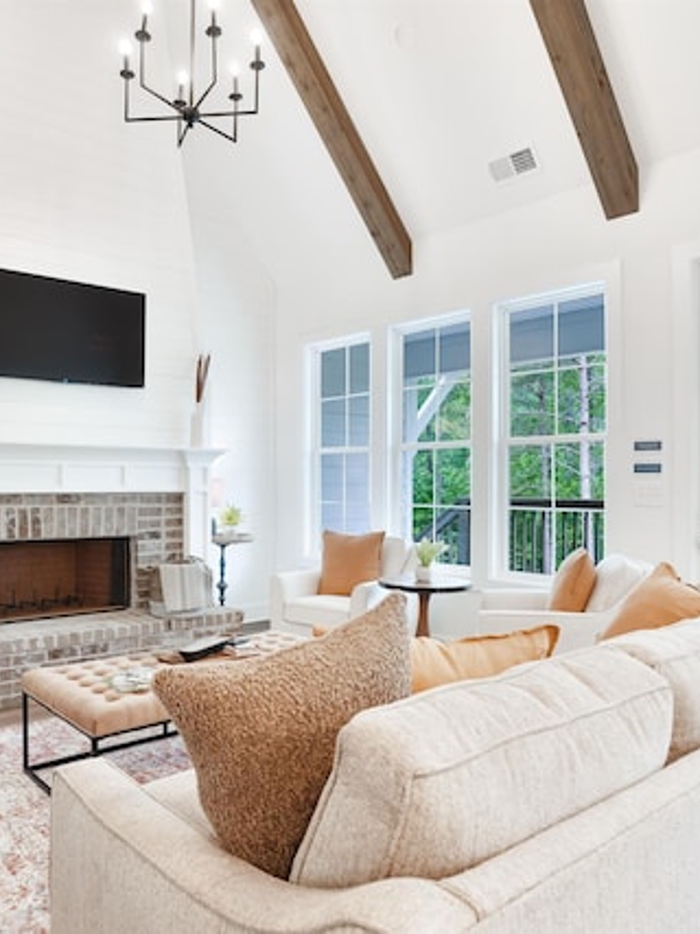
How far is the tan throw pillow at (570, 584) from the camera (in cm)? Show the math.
Edges: (581, 548), (568, 613)
Real span: about 30.7 cm
Span in pixels = sqrt((581 - 568)^2 + (613 - 548)^2) = 66 px
Focal length: about 730 px
Distance = focal length * real span / span in pixels = 730 * 30.7 / 66 = 339.6 cm
